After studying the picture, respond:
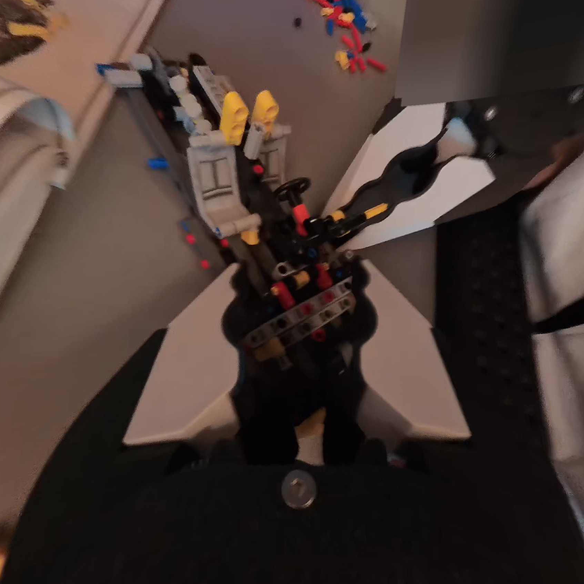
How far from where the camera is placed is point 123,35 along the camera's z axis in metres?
0.182

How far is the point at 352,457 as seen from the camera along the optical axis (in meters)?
0.149

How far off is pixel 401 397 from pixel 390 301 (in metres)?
0.044

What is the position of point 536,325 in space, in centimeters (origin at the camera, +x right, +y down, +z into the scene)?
(22.8, 3.1, 24.7)

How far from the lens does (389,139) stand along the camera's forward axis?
0.167 meters

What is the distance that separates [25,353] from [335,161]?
226 millimetres

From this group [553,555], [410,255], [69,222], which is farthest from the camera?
[410,255]

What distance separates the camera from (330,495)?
0.158 feet

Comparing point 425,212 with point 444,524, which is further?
point 425,212

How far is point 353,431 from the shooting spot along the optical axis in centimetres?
15.1

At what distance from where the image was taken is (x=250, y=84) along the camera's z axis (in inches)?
8.57

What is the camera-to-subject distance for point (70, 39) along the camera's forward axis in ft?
0.545

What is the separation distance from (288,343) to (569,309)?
0.257m

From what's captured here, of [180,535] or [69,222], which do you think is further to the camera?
[69,222]

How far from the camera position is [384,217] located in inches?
6.97

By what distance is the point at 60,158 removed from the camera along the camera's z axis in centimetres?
13.2

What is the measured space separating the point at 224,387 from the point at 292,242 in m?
0.094

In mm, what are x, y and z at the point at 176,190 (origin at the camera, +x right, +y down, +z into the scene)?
(-67, -59, 166)

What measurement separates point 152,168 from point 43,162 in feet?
0.164

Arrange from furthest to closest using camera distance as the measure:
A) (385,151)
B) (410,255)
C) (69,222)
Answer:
1. (410,255)
2. (385,151)
3. (69,222)

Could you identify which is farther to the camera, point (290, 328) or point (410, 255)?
point (410, 255)

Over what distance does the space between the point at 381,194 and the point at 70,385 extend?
0.796 ft

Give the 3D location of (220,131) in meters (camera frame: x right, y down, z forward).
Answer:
(-0.034, -0.078, 0.136)
